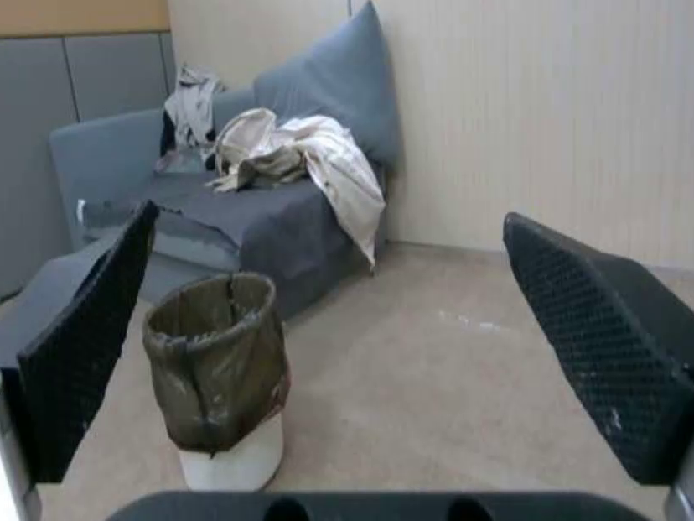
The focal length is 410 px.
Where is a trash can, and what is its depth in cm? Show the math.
Location: (220, 380)
Edges: (155, 397), (288, 373)
Size in the image = sqrt((288 - 155)**2 + (397 - 373)**2) = 135 px
True size ~ 22.4 cm
Distance from the camera = focal length * true size / size in the image = 410 * 22.4 / 135 = 68.0 cm
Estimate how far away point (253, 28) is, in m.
1.923
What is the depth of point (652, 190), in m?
1.114
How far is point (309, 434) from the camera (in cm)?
83.0
